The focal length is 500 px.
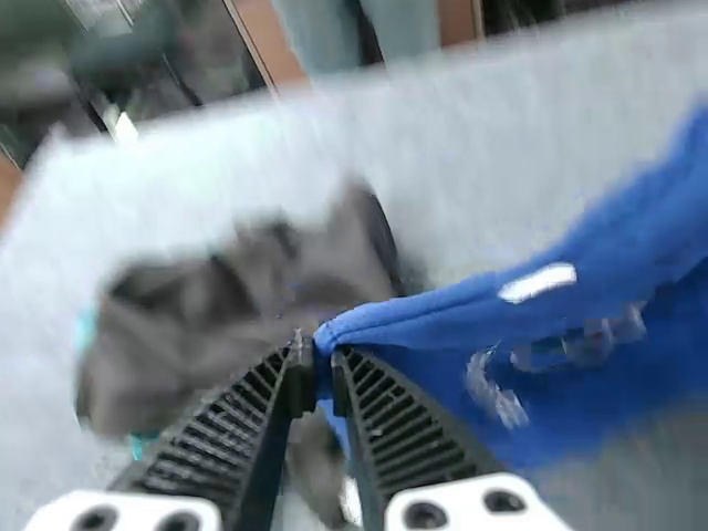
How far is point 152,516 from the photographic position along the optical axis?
70 millimetres

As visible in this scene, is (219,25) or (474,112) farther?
(219,25)

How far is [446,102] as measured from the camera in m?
0.439

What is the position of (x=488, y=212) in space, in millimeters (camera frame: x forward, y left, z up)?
(363, -106, 35)

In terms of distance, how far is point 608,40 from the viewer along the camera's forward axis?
1.387 ft

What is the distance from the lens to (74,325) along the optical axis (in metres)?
0.428

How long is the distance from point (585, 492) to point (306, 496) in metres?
0.142

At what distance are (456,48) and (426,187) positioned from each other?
1.078 metres

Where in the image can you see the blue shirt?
[531, 332]

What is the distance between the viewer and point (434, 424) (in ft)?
0.321

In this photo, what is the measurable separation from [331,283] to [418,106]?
0.215 meters

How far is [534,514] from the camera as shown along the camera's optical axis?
72mm

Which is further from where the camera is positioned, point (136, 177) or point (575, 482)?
point (136, 177)

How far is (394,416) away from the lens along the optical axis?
103 millimetres

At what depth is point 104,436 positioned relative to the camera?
0.989 feet

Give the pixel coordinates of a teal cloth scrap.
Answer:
(87,328)

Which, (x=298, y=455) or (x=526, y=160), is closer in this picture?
(x=298, y=455)

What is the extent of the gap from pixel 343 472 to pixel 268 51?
1353mm

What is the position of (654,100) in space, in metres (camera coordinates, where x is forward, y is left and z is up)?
(0.375, -0.233, 0.120)
